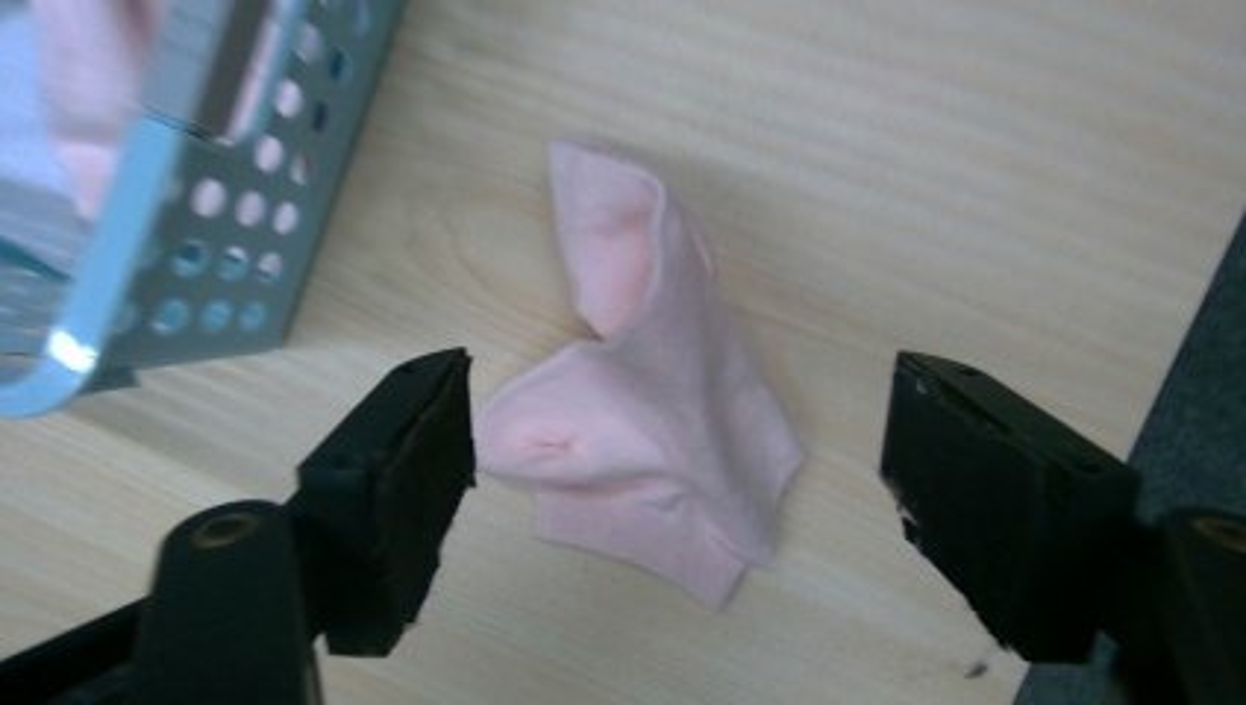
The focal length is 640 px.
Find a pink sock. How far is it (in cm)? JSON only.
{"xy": [642, 427], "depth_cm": 19.1}
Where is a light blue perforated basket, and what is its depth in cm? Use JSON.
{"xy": [180, 292], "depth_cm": 15.1}
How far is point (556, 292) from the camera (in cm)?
19.7
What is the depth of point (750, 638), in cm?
19.6
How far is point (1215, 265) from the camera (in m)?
0.178
